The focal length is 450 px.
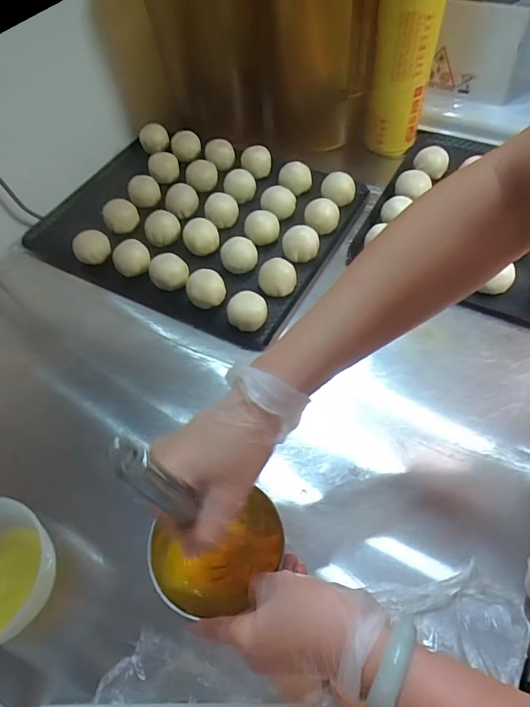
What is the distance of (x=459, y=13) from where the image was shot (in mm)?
664

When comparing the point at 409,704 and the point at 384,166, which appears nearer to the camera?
the point at 409,704

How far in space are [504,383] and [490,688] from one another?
0.340 m

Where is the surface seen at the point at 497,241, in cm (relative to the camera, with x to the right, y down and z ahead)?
(15.1, -7.2, 29.1)

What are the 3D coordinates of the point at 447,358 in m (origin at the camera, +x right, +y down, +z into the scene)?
(0.217, 0.006, 0.536)

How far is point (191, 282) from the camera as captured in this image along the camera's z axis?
1.957ft

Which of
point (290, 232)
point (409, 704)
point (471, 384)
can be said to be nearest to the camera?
point (409, 704)

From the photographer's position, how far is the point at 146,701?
1.210 ft

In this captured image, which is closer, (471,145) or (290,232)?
(290,232)

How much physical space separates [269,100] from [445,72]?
0.305 meters

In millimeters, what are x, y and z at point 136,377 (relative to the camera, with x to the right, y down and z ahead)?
(-166, 32, 582)

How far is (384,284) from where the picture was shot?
29.5 cm

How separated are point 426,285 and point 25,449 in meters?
0.493

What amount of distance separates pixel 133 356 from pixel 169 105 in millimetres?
589

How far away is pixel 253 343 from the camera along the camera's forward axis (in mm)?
573

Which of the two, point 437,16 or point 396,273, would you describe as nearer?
point 396,273

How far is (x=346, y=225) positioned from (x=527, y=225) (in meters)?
0.418

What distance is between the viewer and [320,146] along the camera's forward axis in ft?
2.713

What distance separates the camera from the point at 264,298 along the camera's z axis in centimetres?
59.9

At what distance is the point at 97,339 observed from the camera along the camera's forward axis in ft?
2.069

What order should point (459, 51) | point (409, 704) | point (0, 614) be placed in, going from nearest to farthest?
1. point (409, 704)
2. point (0, 614)
3. point (459, 51)

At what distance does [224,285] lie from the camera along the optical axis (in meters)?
0.610

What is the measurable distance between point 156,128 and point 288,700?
86.8 centimetres
